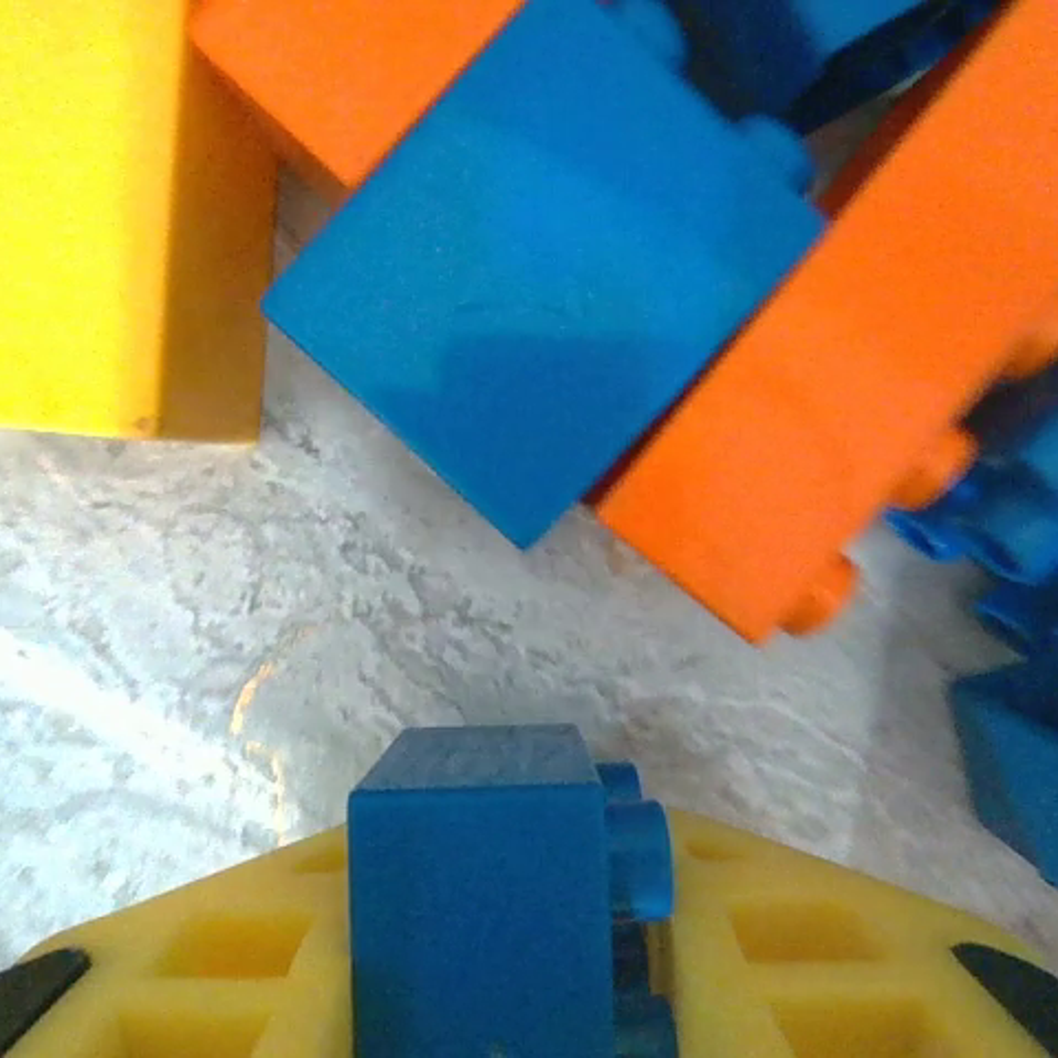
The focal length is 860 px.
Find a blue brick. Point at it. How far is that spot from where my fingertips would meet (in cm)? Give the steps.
Where the fingertips would meet: at (519, 855), depth ≈ 9.3 cm
Blue brick: at (488, 882), depth ≈ 6.5 cm
Ahead = object depth − fingertip depth = 6.5 − 9.3 = -2.8 cm
Right of the fingertips ≈ -0.3 cm
Down from the fingertips ≈ -0.9 cm
Distance = √(ahead² + right² + down²) = √((-2.8)² + (-0.3)² + (-0.9)²) = 3.0 cm
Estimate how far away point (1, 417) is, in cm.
7.4
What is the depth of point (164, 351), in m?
0.07
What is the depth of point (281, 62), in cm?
7.2
